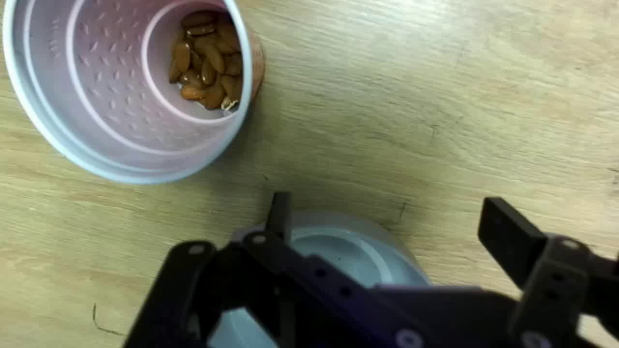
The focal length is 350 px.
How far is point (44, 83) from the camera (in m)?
0.15
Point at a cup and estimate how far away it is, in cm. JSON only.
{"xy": [107, 97], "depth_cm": 17.6}
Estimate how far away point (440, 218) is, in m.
0.27
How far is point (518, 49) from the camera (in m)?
0.23
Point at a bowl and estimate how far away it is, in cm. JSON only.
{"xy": [348, 256], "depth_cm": 26.3}
